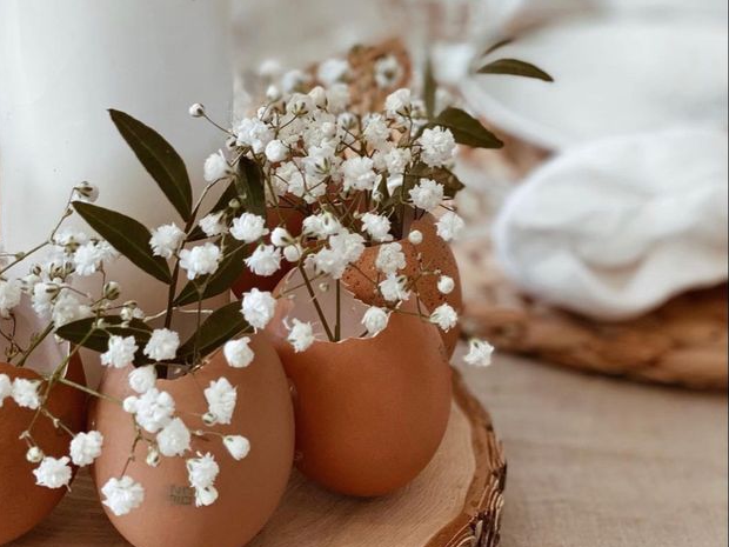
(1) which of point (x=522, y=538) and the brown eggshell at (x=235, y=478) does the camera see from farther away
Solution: point (x=522, y=538)
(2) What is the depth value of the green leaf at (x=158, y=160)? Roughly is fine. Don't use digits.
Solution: eighteen inches
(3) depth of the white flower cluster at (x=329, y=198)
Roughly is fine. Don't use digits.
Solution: twenty inches
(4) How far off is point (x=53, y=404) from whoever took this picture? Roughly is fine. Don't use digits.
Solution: eighteen inches
